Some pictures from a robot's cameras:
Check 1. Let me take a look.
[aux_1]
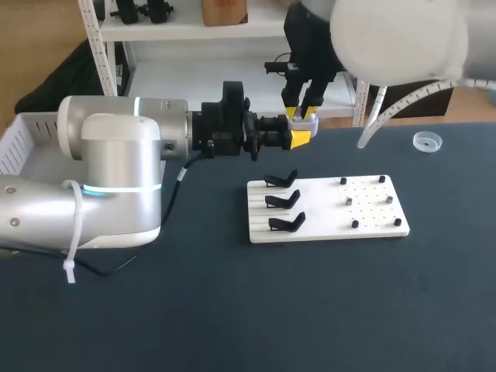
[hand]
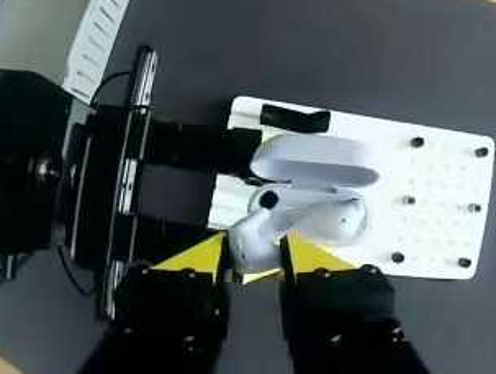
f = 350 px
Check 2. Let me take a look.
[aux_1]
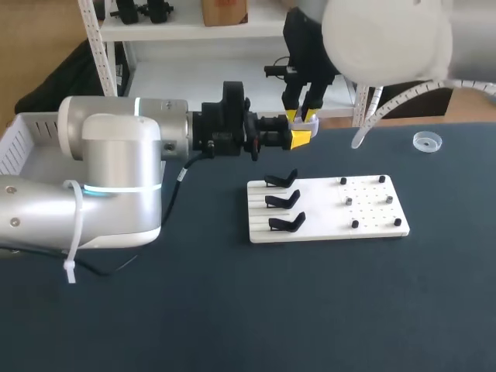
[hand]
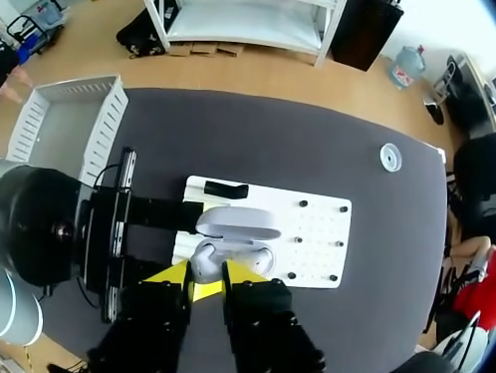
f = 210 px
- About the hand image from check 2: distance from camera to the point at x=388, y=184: 15 inches
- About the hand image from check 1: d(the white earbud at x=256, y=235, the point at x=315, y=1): 13 inches
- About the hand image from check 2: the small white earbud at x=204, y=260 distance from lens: 4 inches
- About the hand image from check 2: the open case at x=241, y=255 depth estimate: 4 inches
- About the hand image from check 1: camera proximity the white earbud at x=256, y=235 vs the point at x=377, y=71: the white earbud at x=256, y=235
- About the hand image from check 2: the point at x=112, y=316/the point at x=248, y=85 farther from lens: the point at x=248, y=85
